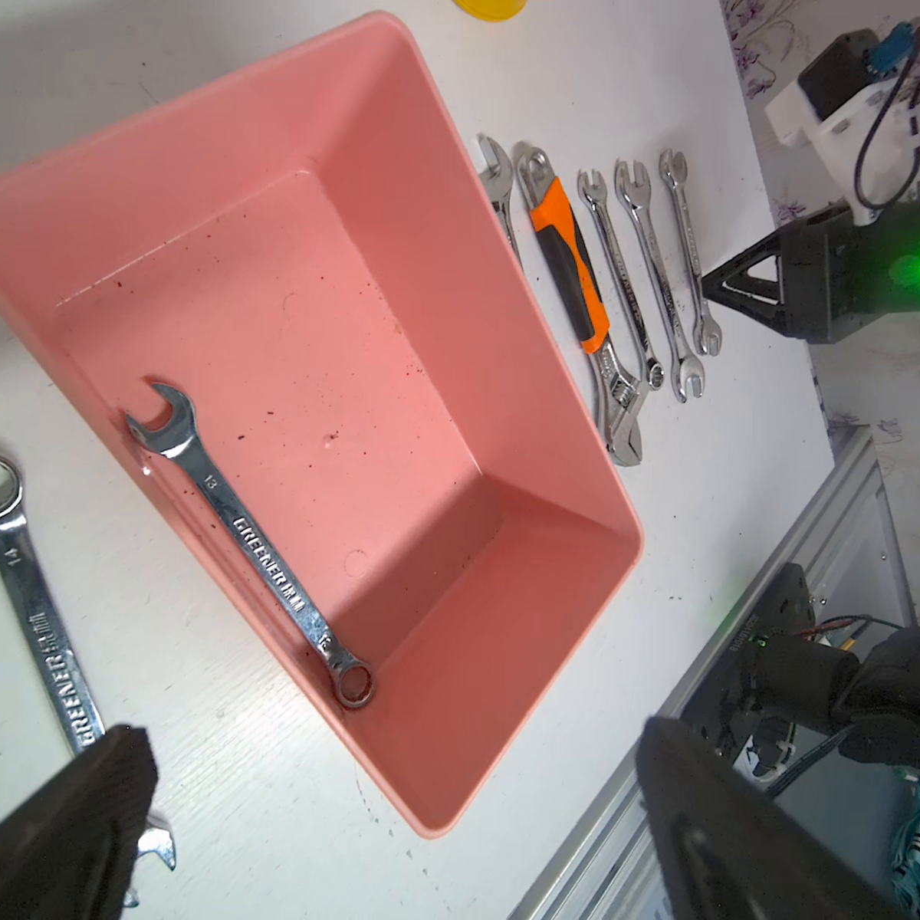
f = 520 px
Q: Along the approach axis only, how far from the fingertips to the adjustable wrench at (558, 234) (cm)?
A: 28.7 centimetres
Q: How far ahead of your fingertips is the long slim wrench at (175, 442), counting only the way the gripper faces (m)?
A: 0.132 metres
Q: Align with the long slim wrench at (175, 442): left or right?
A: left
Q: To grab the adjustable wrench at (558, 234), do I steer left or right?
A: right
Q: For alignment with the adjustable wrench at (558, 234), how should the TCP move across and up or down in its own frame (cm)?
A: right: 10.0 centimetres and up: 5.7 centimetres
